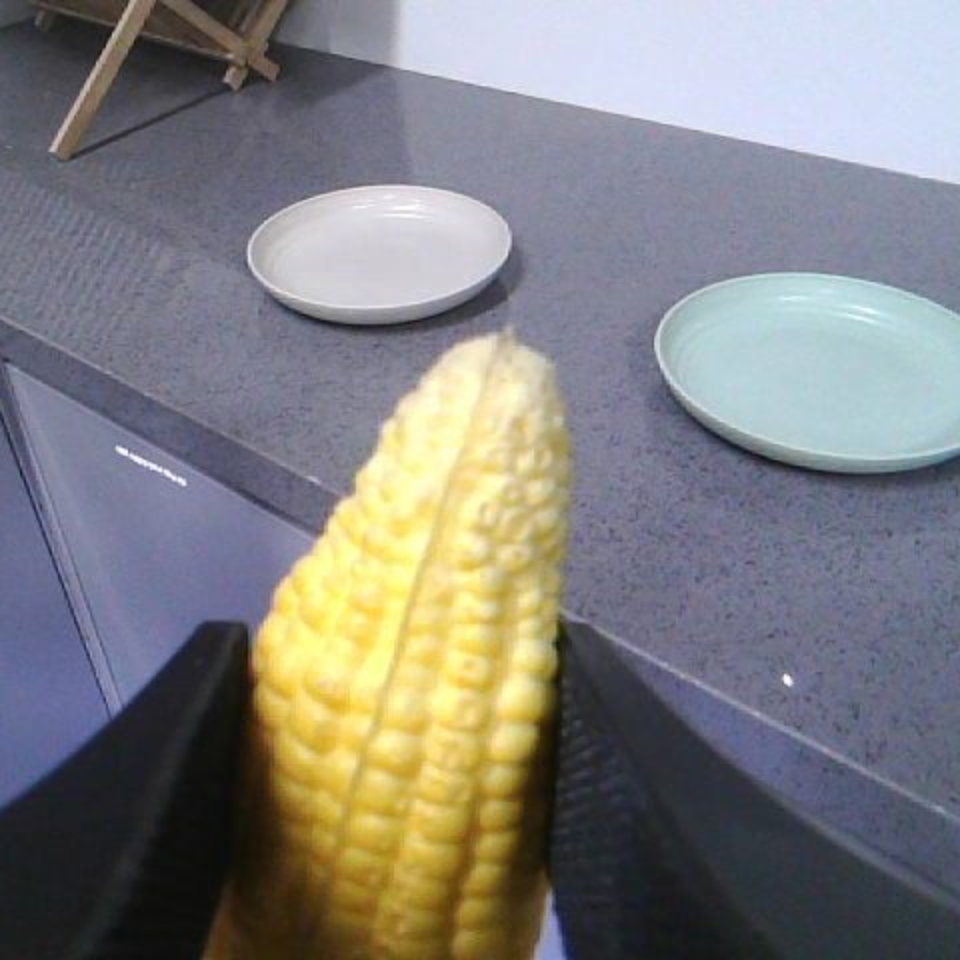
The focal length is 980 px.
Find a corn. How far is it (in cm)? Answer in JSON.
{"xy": [397, 755], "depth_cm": 9.7}
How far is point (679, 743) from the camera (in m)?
0.09
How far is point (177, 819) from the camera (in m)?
0.08
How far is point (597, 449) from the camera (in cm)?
57.5
